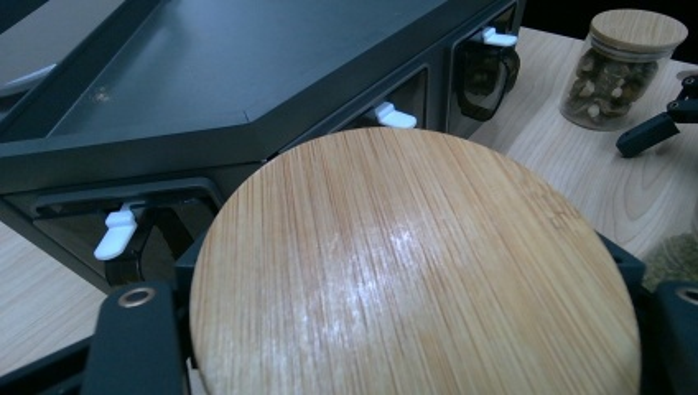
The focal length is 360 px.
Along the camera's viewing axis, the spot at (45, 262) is 27.4 cm out.
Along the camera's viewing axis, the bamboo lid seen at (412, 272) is 6.9 cm out.
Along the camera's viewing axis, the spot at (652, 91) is 36.1 cm out.
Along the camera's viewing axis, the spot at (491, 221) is 7.6 cm out.
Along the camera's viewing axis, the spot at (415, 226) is 7.6 cm out.
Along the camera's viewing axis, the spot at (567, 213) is 7.7 cm out.
